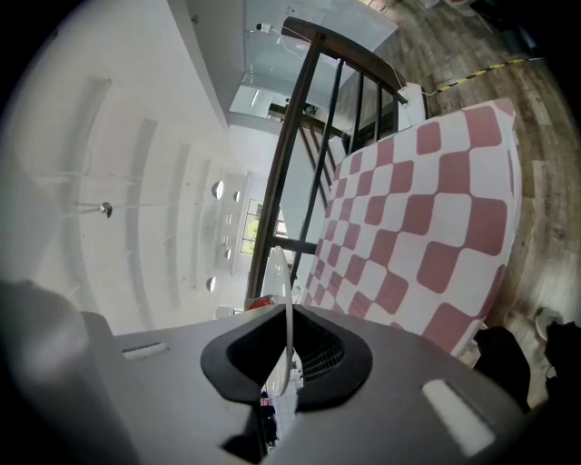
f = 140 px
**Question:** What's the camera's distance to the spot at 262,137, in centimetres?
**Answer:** 280.8 centimetres.

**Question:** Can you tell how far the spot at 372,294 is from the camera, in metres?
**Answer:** 0.300 metres.

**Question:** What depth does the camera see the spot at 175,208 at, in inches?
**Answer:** 122.8 inches.

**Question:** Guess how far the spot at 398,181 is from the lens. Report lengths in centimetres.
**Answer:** 27.4 centimetres.

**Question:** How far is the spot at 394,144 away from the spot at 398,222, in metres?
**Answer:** 0.222 metres.

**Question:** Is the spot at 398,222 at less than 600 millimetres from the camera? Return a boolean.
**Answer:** True

